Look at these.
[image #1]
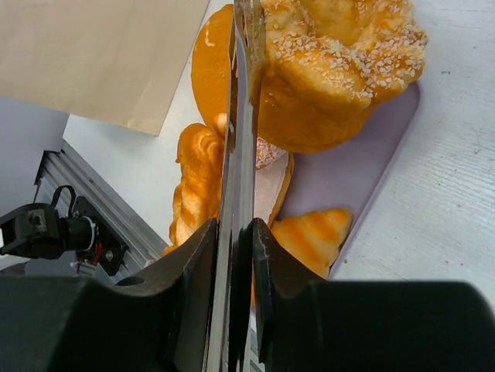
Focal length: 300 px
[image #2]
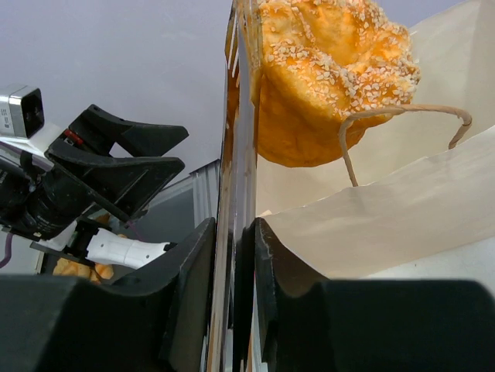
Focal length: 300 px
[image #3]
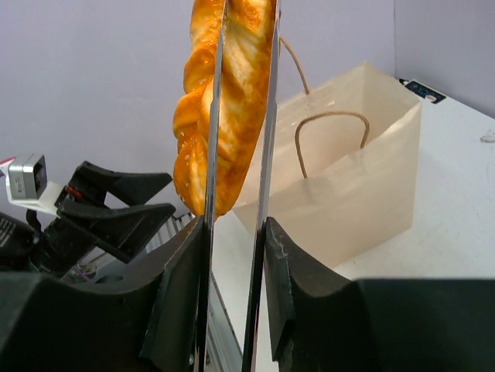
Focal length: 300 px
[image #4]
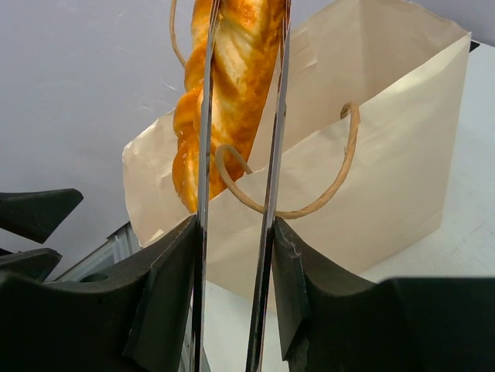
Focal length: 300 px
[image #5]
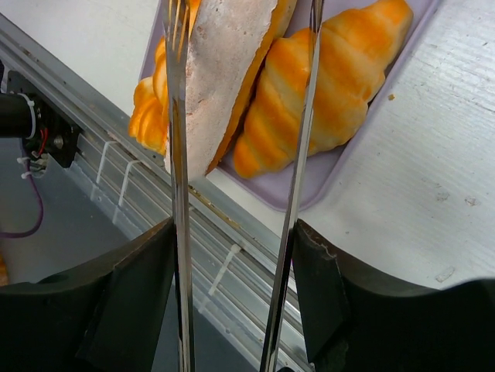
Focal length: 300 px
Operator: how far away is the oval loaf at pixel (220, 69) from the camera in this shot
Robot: 18.9 cm.
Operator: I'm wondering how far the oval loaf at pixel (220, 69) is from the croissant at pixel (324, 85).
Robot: 6.5 cm.
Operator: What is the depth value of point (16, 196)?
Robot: 55.3 cm.
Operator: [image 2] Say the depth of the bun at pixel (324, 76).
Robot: 15.3 cm.
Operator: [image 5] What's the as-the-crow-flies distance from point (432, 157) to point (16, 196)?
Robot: 65.4 cm.
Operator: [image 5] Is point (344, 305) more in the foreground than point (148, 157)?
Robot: Yes.
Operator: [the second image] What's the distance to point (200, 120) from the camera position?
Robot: 67.5 cm.
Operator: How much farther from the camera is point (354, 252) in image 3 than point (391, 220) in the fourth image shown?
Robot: 22.8 cm.
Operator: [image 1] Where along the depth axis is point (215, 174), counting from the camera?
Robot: 28.9 cm.
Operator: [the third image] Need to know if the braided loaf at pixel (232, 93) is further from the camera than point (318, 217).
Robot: No.
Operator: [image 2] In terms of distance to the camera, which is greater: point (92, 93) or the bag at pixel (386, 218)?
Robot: Point (92, 93).
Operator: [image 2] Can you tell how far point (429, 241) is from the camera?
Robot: 39.3 cm.
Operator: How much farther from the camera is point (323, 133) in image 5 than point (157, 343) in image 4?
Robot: 11.2 cm.
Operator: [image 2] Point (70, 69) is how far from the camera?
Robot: 54.6 cm.
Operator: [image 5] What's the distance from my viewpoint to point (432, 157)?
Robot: 19.4 cm.
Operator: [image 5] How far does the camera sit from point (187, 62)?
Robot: 19.0 cm.
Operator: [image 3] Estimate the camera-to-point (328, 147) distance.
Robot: 52.4 cm.
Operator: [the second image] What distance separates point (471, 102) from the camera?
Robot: 34.2 cm.
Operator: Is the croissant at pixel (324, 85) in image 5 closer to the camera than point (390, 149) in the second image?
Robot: Yes.
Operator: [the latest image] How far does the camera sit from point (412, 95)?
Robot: 19.5 cm.
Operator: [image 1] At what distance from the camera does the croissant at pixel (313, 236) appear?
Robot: 29.5 cm.
